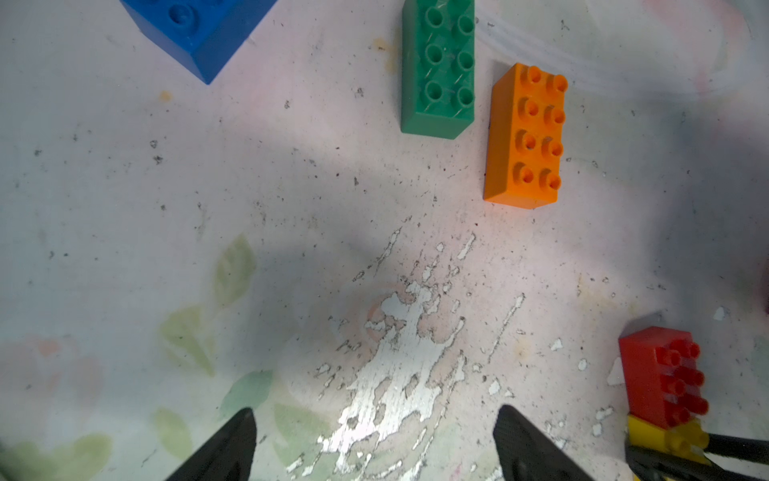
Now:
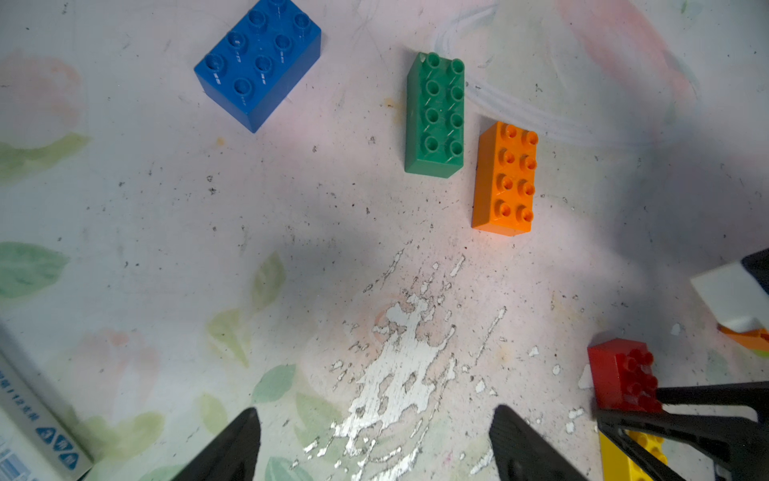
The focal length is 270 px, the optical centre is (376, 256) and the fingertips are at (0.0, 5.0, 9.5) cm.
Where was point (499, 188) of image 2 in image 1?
[519, 148]
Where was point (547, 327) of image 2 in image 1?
[572, 316]
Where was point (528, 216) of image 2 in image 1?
[554, 182]
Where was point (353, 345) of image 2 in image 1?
[342, 345]
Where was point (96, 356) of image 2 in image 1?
[20, 370]
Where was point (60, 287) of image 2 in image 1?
out of view
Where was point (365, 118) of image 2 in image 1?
[349, 64]
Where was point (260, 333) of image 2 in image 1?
[227, 334]
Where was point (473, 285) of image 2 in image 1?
[486, 270]
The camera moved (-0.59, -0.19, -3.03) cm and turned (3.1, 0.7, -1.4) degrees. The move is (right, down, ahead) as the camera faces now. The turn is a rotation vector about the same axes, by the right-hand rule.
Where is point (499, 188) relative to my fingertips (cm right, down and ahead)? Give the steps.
In image 1: (519, 148)
Lens distortion: small
Corrected for the turn = (519, 148) rotated by (-3.1, -0.7, 1.4) degrees = (514, 169)
Parallax in y = 169 − 188 = -19 px
Pixels from centre = 169 − 256 = -87 px
Depth = (focal length × move down − pixels from centre × move ahead) ÷ parallax = (270 × (-0.19) − (-87) × (-3.03)) ÷ (-19) = (-51.3 − 263.61) ÷ (-19) = -314.91 ÷ (-19) = 16.6 cm
Right of the camera ≈ 7.6 cm
Down from the camera ≈ -3.9 cm
Offset = (right, down, depth) − fingertips = (7.6, -3.9, 16.6) − (0.0, 5.0, 9.5) = (7.6, -8.9, 7.1) cm
Between the fingers? no
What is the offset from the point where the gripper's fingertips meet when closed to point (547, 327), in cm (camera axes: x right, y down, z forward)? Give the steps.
In image 1: (572, 316)
Lens distortion: small
Corrected for the turn = (572, 316) rotated by (-3.1, -0.7, 1.4) degrees = (568, 336)
Parallax in x = 568 − 547 = 21 px
Pixels from centre = 568 − 376 = 192 px
Depth = (focal length × move right − pixels from centre × move ahead) ÷ parallax = (270 × (-0.59) − 192 × (-3.03)) ÷ 21 = (-159.3 − (-581.76)) ÷ 21 = 422.46 ÷ 21 = 20.1 cm
Right of the camera ≈ 12.8 cm
Down from the camera ≈ 4.9 cm
Offset = (right, down, depth) − fingertips = (12.8, 4.9, 20.1) − (0.0, 5.0, 9.5) = (12.8, -0.1, 10.6) cm
Between the fingers? no
